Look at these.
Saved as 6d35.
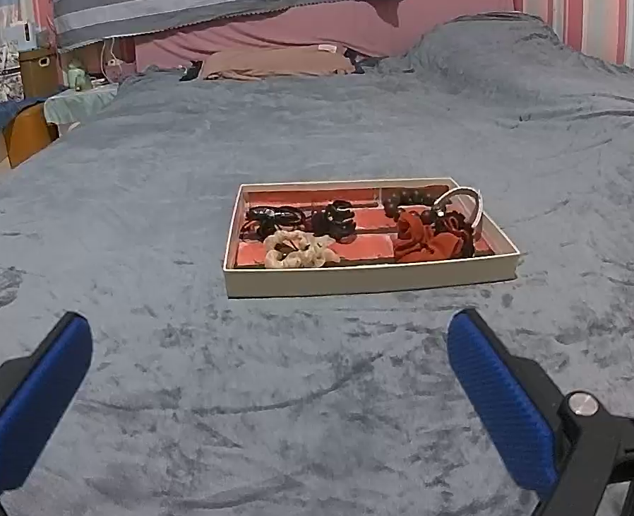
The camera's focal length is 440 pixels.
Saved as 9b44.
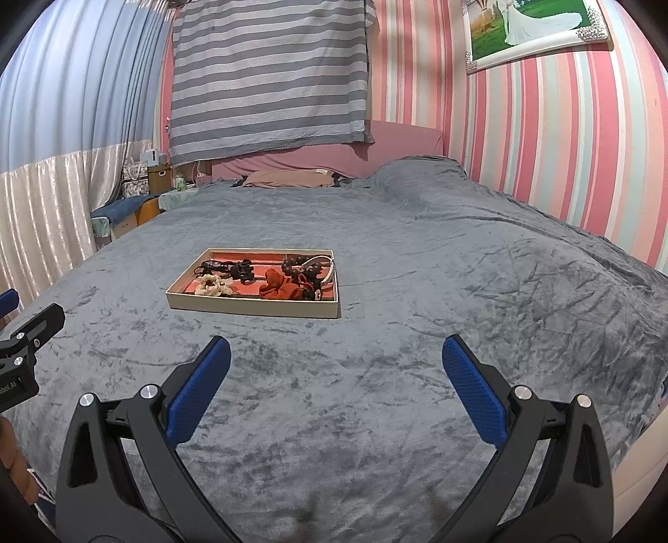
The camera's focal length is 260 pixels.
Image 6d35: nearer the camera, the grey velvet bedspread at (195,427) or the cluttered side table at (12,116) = grey velvet bedspread
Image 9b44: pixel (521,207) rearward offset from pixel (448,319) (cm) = 52.2
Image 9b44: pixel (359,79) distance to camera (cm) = 162.2
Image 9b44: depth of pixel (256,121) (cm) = 178.9
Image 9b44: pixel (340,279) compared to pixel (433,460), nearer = pixel (433,460)
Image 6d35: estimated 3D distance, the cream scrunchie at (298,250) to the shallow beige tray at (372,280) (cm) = 11.1
